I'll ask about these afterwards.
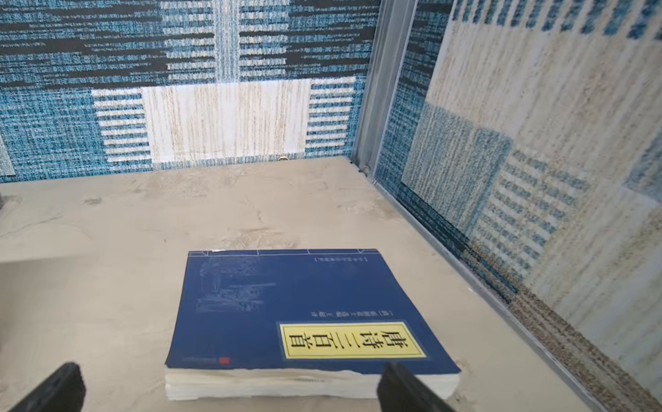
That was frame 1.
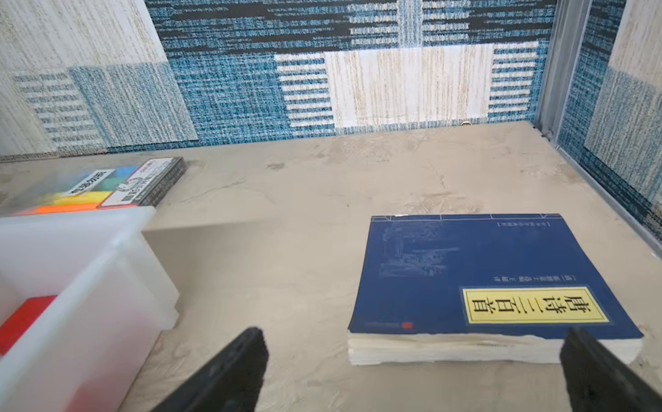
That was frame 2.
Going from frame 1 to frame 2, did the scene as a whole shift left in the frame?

no

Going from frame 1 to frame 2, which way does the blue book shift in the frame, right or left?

right

